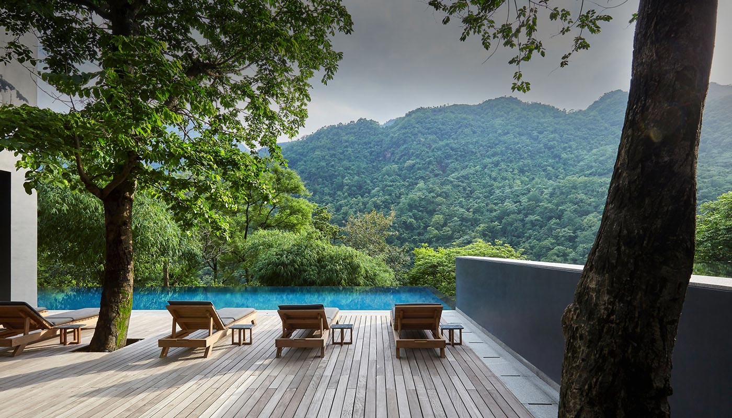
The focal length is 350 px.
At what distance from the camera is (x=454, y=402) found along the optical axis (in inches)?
124

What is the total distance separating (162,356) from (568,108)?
117 ft

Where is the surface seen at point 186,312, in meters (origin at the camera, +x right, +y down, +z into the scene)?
(-2.41, 1.40, 4.70)

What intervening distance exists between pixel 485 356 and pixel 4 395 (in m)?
5.14

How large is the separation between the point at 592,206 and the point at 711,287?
2233cm

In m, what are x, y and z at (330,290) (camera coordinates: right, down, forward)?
(-1.10, 2.54, 10.83)

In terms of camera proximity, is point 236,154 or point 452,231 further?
point 452,231

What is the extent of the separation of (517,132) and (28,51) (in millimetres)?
32172

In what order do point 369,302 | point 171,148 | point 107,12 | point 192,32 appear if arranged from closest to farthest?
point 171,148 < point 107,12 < point 192,32 < point 369,302

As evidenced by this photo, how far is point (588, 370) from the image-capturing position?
1.63 metres

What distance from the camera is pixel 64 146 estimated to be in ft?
11.9

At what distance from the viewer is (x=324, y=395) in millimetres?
3346

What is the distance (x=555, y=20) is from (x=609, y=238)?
2.59m

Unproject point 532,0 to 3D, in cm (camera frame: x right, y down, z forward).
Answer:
(150, -188, 315)

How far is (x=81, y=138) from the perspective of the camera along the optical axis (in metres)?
4.02

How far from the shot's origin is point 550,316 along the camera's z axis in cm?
353

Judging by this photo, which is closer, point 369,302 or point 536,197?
point 369,302

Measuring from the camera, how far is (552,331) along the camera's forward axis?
346 centimetres

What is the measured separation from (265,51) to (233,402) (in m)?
5.03

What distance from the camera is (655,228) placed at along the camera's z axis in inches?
61.4

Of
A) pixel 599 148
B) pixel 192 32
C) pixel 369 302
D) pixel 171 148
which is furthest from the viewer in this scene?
pixel 599 148

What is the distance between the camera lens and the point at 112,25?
466cm

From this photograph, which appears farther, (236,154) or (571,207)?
(571,207)
